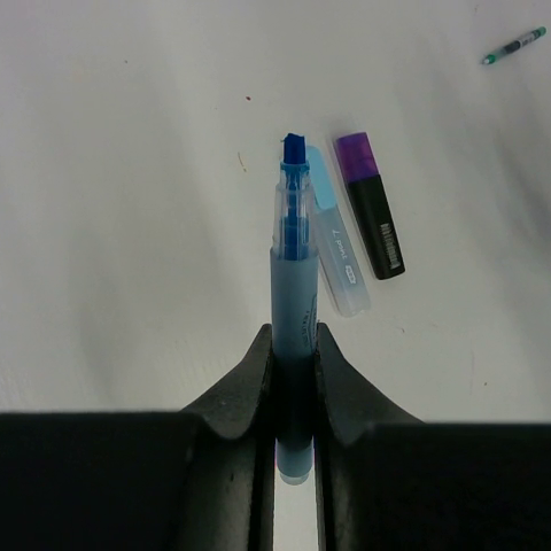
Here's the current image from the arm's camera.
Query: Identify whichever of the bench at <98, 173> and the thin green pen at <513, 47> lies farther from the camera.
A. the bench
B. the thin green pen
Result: B.
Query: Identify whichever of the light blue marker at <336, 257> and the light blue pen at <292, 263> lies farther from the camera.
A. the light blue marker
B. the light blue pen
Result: A.
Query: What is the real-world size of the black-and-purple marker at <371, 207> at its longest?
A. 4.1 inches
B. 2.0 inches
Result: A.
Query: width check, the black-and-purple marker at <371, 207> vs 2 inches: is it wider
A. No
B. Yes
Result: A.
